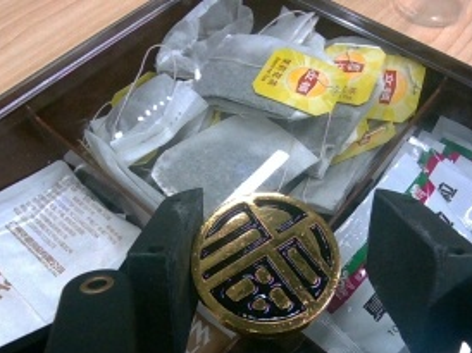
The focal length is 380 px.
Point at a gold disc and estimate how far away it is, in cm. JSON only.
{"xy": [264, 262], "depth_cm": 7.2}
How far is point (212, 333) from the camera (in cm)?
13.4
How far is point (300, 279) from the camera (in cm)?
7.1
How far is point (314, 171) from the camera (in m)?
0.153
